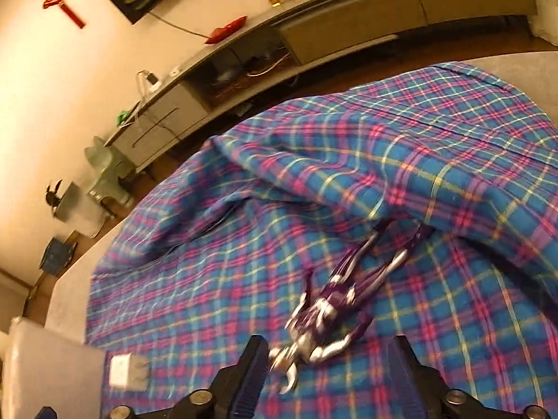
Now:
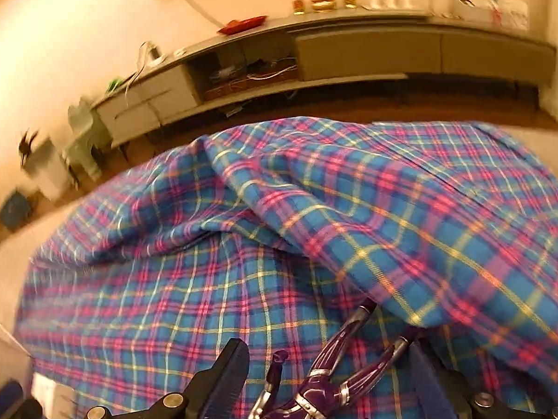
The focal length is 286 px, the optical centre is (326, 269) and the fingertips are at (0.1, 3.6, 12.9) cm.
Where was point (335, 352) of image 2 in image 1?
[347, 263]
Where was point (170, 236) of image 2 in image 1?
[206, 216]
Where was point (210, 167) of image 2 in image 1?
[224, 157]
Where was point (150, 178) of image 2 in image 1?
[181, 179]
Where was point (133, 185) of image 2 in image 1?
[169, 189]
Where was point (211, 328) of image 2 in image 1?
[248, 271]
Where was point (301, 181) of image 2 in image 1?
[290, 147]
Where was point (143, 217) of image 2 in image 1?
[182, 207]
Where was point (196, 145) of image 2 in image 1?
[209, 144]
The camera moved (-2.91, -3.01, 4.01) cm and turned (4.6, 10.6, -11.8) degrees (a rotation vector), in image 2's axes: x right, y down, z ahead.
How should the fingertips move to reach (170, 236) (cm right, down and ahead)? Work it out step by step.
In image 1: (206, 216)
Lens distortion: too large to triangulate
Depth by eye ≈ 16.5 cm
Right of the camera ≈ -10.1 cm
Down from the camera ≈ -2.1 cm
From the fingertips = (right, down, depth) - fingertips = (-10.1, -2.1, 16.5) - (0.1, 3.6, 12.9) = (-10.2, -5.7, 3.6) cm
Between the fingers? no
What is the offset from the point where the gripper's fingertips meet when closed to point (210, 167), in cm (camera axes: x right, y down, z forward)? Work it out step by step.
In image 1: (224, 157)
Lens distortion: too large to triangulate
Depth by eye ≈ 14.8 cm
Right of the camera ≈ -6.7 cm
Down from the camera ≈ -5.9 cm
From the fingertips = (right, down, depth) - fingertips = (-6.7, -5.9, 14.8) - (0.1, 3.6, 12.9) = (-6.8, -9.5, 1.9) cm
Between the fingers? no
